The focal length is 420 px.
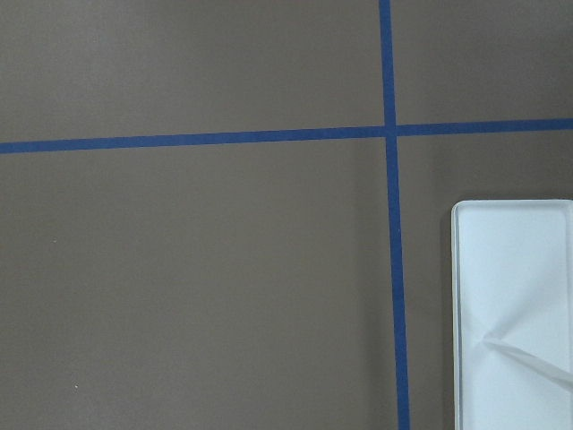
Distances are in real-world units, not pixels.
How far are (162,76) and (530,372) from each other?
0.415 m

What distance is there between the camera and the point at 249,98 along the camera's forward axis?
1.242 ft

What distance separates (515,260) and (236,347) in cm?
25.3

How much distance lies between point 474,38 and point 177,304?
0.355 meters

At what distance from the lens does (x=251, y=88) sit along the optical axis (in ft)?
1.243

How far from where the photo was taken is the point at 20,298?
1.248ft

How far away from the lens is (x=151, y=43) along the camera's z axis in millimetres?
386

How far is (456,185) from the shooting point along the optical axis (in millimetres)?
365

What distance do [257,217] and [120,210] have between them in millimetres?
126

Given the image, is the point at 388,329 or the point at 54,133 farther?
the point at 54,133

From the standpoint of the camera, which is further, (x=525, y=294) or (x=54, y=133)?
(x=54, y=133)

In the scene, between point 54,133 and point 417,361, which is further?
point 54,133

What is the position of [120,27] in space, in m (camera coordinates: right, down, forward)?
(-0.156, -0.178, 0.388)

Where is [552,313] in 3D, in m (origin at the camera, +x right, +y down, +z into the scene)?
(0.226, 0.082, 0.353)

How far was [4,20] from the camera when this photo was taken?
0.395m

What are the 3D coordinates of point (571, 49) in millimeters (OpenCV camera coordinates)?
(252, -149, 366)

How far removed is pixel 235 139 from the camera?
378 millimetres

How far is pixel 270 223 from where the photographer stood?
1.221 ft

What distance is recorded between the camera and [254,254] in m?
0.371

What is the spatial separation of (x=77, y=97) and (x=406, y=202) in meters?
0.317

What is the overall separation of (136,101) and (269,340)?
249 millimetres
